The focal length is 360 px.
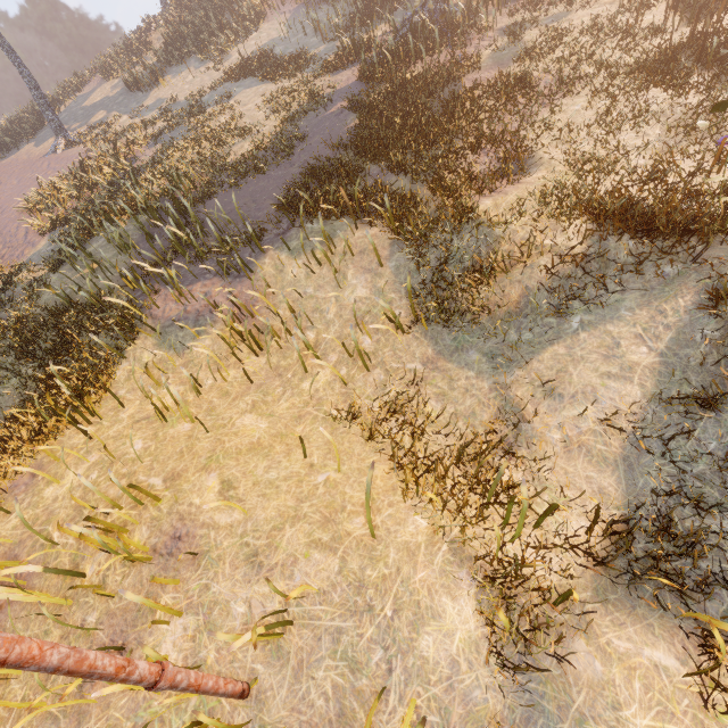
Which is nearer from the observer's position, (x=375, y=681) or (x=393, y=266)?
(x=375, y=681)

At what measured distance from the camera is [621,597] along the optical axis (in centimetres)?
420

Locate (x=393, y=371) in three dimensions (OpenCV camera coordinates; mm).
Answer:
(582, 148, 7309)

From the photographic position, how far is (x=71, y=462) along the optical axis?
23.1 feet

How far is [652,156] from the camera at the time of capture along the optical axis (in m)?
8.04

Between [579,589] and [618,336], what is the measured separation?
3847 mm

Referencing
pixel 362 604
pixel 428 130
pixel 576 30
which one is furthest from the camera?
pixel 576 30

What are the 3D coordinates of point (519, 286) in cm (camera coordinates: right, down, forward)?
(279, -140, 654)

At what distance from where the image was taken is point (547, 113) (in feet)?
32.1

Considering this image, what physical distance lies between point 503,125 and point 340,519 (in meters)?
10.9

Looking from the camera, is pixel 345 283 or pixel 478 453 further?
pixel 345 283

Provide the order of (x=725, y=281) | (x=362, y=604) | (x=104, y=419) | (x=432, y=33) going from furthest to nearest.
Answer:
(x=432, y=33) → (x=104, y=419) → (x=725, y=281) → (x=362, y=604)

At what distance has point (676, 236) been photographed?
18.6 ft

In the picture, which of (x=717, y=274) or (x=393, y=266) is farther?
(x=393, y=266)

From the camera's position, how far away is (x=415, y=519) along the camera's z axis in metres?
4.93

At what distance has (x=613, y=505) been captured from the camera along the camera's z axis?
16.2 feet

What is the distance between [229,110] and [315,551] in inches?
836

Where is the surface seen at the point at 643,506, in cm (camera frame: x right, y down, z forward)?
(371, 190, 484)

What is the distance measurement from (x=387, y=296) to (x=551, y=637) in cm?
643

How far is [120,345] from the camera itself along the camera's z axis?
357 inches

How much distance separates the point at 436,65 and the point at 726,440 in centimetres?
1476

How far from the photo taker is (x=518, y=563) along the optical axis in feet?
13.7

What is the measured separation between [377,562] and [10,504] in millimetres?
6943
